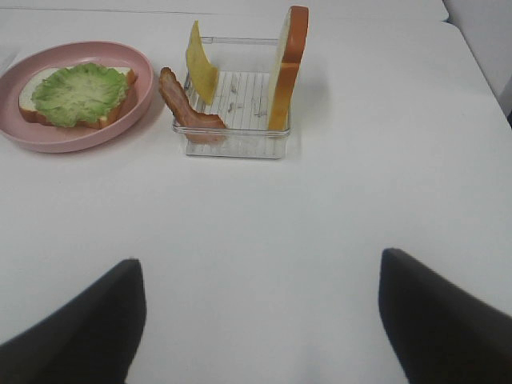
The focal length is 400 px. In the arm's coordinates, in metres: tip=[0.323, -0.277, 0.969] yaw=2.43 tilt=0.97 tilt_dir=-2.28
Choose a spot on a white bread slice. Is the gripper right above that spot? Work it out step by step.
White bread slice: pixel (292, 39)
Where the gripper would land: below the image
Offset right in the image ≈ 0.042 m
Offset up in the image ≈ 0.303 m
Image right, in the arm's axes = (cos(yaw), sin(yaw)) = (cos(2.43), sin(2.43)) = (-0.757, 0.653)
Image up, in the arm's axes = (-sin(yaw), cos(yaw)) = (-0.653, -0.757)
Move = offset right × image right + offset up × image up = 0.042 × (-0.757, 0.653) + 0.303 × (-0.653, -0.757) = (-0.230, -0.202) m
Goal = tip + move = (0.323, -0.277) + (-0.230, -0.202) = (0.093, -0.479) m
Distance to move = √((-0.230)² + (-0.202)²) = 0.306 m
Lined up (within 0.02 m)? 0.306 ≥ 0.02, so no
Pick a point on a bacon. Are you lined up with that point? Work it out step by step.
Bacon: pixel (171, 90)
Where the gripper would land: below the image
Offset right in the image ≈ -0.086 m
Offset up in the image ≈ 0.285 m
Image right, in the arm's axes = (cos(yaw), sin(yaw)) = (cos(2.43), sin(2.43)) = (-0.757, 0.653)
Image up, in the arm's axes = (-sin(yaw), cos(yaw)) = (-0.653, -0.757)
Move = offset right × image right + offset up × image up = -0.086 × (-0.757, 0.653) + 0.285 × (-0.653, -0.757) = (-0.121, -0.272) m
Goal = tip + move = (0.323, -0.277) + (-0.121, -0.272) = (0.202, -0.549) m
Distance to move = √((-0.121)² + (-0.272)²) = 0.298 m
Lined up (within 0.02 m)? 0.298 ≥ 0.02, so no
